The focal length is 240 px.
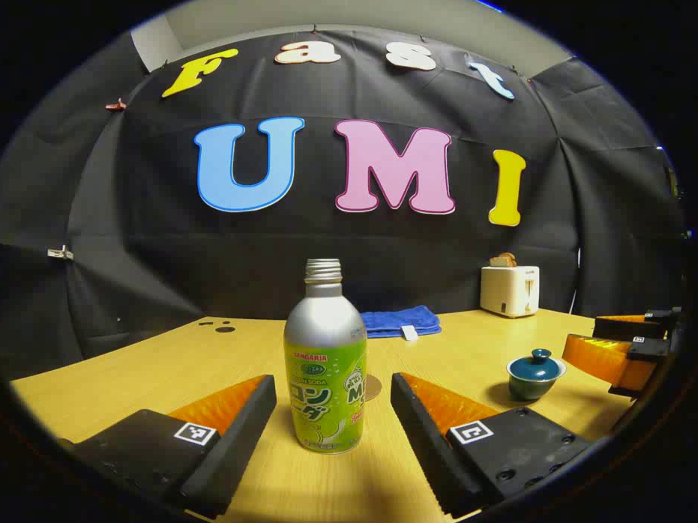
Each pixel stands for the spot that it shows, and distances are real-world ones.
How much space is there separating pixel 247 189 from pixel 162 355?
20.60 inches

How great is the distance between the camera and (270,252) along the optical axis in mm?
617

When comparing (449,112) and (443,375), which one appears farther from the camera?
(449,112)

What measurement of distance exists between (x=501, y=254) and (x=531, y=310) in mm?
254

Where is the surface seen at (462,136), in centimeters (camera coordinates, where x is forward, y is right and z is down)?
(62.3, 36.9, -45.8)

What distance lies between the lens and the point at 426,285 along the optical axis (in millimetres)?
706

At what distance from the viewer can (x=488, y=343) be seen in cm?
46.8

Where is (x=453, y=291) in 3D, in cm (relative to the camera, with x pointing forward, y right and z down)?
(72.5, 33.8, 10.6)

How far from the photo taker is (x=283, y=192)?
58.3 centimetres

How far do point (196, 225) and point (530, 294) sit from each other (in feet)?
3.285

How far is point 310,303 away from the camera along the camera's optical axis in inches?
6.78

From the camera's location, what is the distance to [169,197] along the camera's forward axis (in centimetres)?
54.4

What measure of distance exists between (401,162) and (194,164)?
0.587 m

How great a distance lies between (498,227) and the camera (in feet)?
2.321

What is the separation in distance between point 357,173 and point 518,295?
1.997ft

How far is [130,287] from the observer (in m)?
0.533

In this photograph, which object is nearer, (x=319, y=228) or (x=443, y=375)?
(x=443, y=375)

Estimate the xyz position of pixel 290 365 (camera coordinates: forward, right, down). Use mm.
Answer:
(163, -43, 88)

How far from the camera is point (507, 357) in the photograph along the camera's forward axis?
38.3 cm

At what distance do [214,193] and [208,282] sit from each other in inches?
11.17

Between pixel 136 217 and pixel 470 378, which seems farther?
pixel 136 217
